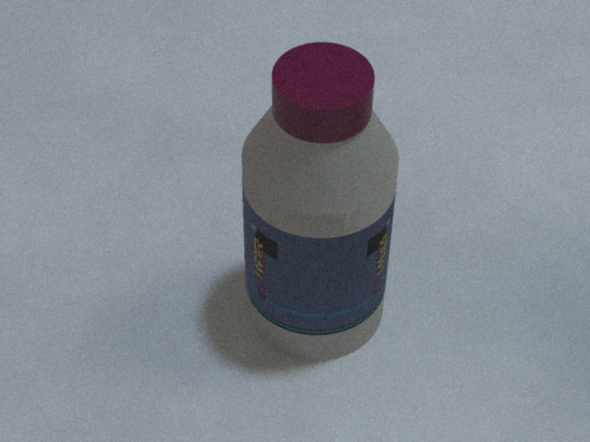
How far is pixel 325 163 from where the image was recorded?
35.4 cm

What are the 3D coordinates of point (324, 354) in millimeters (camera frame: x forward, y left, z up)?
(413, -10, -46)

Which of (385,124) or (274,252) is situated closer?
(274,252)

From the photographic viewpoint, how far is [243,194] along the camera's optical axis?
38.0 cm

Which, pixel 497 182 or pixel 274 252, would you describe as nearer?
pixel 274 252

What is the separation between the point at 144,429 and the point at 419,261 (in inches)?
4.73

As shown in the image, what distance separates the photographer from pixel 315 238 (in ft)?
1.21

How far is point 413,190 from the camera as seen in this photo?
0.47 meters

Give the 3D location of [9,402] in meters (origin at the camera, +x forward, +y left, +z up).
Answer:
(0.403, 0.095, -0.061)

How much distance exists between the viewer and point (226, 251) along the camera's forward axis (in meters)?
0.45

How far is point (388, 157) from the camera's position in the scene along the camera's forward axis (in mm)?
368

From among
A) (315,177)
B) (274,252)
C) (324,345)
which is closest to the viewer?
(315,177)

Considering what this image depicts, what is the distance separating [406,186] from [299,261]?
0.350 feet

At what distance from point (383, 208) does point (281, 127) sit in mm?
43

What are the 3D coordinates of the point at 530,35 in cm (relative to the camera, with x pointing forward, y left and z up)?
(53.3, -10.4, 8.2)

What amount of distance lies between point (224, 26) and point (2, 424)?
216mm

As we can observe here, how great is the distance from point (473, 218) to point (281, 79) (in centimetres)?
13.8

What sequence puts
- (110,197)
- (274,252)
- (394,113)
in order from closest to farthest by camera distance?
(274,252) < (110,197) < (394,113)

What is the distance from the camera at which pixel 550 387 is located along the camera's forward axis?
41.0cm

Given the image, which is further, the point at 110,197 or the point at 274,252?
the point at 110,197

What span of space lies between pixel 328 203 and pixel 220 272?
0.309 ft

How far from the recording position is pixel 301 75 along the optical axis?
1.150ft

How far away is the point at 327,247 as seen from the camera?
371 millimetres
